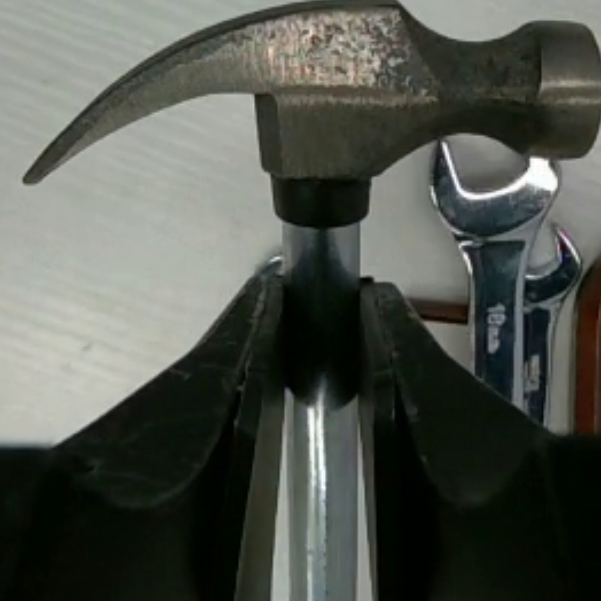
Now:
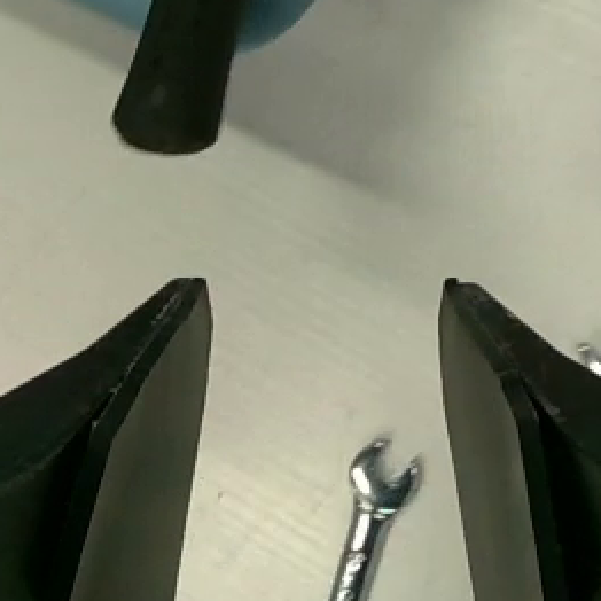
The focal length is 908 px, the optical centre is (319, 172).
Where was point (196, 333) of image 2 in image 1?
on the gripper
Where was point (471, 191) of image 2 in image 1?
out of view
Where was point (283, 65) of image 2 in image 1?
out of view
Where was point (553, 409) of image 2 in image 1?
on the gripper
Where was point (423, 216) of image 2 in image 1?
out of view
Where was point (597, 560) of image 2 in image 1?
on the gripper
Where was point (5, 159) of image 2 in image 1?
out of view
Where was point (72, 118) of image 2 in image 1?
out of view
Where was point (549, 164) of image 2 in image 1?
out of view
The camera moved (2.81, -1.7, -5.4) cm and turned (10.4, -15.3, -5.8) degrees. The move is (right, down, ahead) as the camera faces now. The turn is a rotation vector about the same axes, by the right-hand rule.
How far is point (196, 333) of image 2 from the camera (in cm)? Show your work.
Same point in image 1: it moves with the camera, so can't triangulate
Depth by eye ≈ 14.1 cm
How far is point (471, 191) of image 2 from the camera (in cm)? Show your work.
Same point in image 1: out of view, so can't triangulate
Depth by eye ≈ 27.4 cm
